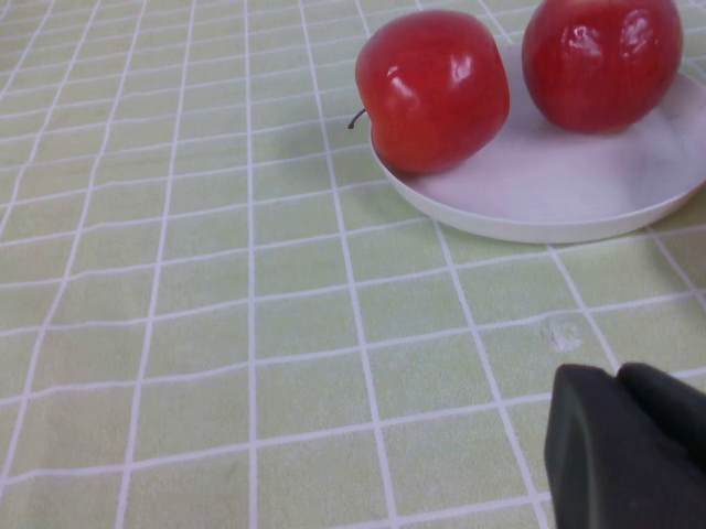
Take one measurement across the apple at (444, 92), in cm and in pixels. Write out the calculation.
Physical size ≈ 7.7 cm
Edges: (357, 83), (509, 100)
Apparent size = √((509 − 357)² + (100 − 83)²) = 153 px
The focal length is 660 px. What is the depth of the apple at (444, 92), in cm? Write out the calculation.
Depth = focal length × physical size ÷ apparent size = 660 × 7.7 ÷ 153 = 33.2 cm
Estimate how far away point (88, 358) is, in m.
0.302
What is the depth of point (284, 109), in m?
0.445
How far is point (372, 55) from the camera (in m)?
0.330
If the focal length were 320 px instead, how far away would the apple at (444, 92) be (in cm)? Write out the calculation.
Depth = focal length × physical size ÷ apparent size = 320 × 7.7 ÷ 153 = 16.1 cm
